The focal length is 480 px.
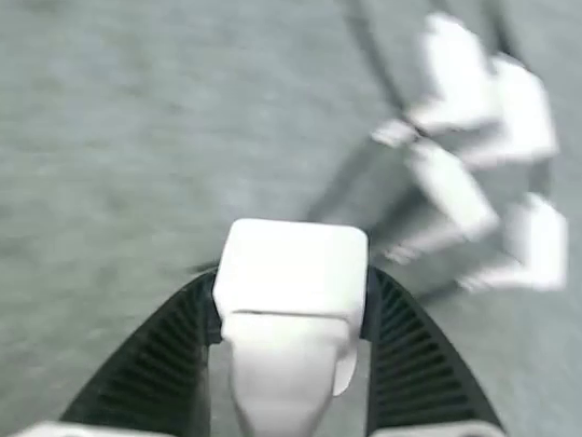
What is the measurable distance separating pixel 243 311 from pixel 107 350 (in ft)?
0.595

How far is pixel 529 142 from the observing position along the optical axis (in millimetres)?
268

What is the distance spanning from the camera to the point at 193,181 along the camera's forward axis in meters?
0.254

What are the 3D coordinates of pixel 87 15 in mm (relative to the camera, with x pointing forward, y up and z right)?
(220, 90, -90)

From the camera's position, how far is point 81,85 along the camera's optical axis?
22.8cm

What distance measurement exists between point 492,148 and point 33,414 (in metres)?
0.293

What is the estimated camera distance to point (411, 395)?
8.6 cm

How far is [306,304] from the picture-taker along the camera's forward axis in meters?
0.113

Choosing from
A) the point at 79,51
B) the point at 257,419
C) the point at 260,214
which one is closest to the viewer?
the point at 257,419

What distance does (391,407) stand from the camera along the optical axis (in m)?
0.084

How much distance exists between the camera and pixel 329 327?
0.362 feet

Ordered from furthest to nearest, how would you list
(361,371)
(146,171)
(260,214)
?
(361,371)
(260,214)
(146,171)

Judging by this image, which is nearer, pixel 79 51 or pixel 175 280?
pixel 79 51

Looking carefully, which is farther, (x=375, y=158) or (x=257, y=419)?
(x=375, y=158)

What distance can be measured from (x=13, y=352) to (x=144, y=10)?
0.180 metres

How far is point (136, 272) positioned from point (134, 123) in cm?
7.7

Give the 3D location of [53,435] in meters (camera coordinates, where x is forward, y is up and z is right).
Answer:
(0.074, -0.032, -0.035)

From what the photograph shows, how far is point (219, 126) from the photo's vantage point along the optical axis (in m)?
0.249

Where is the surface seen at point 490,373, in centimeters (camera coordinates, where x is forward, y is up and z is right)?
(35.6, -11.5, 14.8)

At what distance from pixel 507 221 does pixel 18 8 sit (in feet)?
0.971

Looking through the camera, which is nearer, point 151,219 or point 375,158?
point 151,219

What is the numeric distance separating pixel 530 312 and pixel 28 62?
34.7 centimetres

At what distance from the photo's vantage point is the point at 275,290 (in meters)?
0.116
